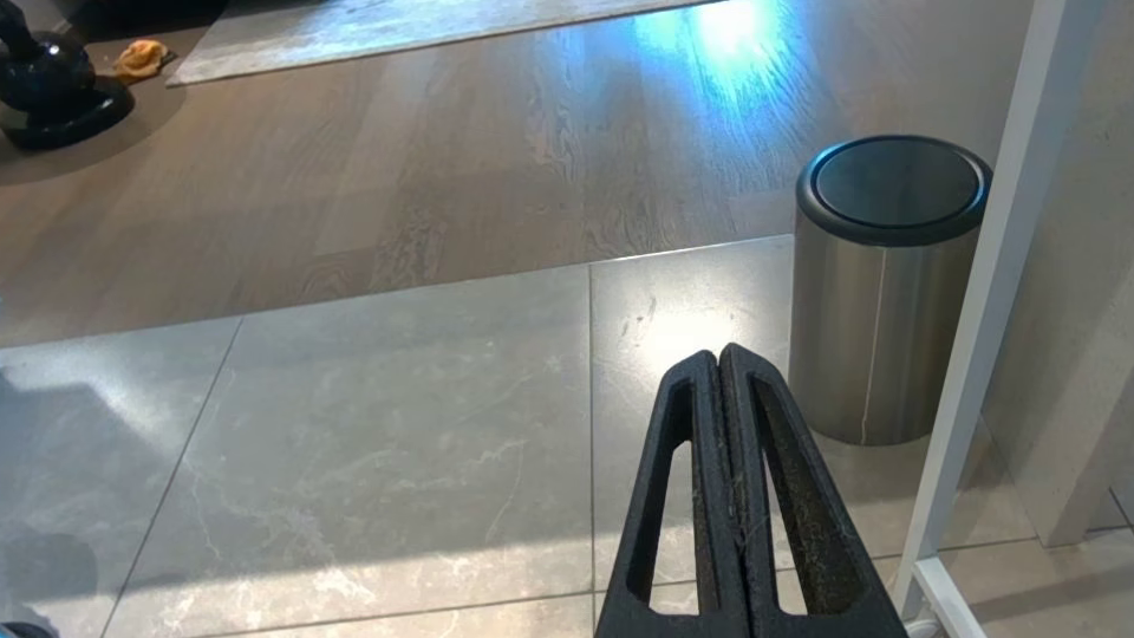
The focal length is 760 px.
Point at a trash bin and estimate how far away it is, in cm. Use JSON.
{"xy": [888, 187], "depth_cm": 78.8}
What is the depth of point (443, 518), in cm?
93.9
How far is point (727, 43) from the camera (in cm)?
168.5
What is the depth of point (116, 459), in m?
1.068
